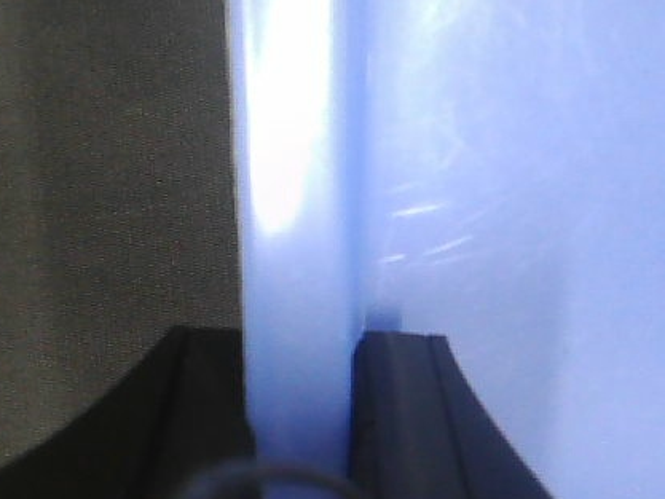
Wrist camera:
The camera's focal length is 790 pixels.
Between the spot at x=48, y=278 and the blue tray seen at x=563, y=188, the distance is 24.1 centimetres.
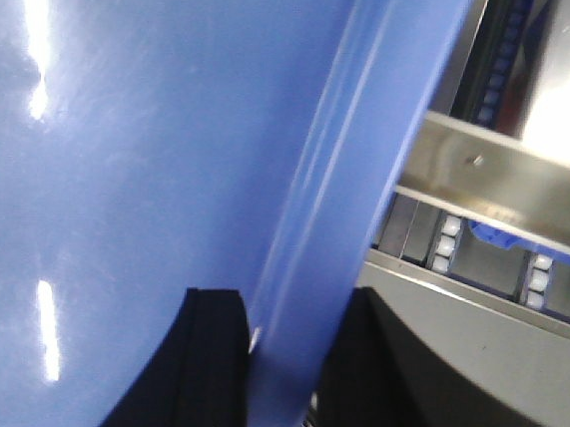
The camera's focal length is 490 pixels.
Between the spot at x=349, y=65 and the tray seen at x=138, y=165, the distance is 7.5 centimetres.
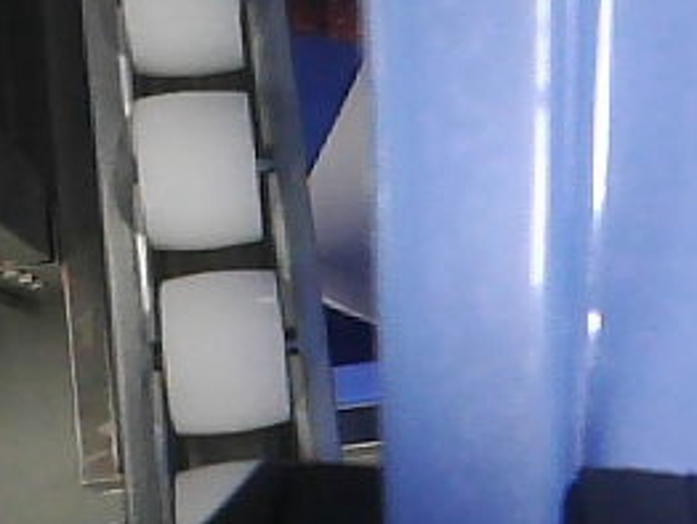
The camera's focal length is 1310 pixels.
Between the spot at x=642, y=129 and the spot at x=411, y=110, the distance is 5.4 centimetres.
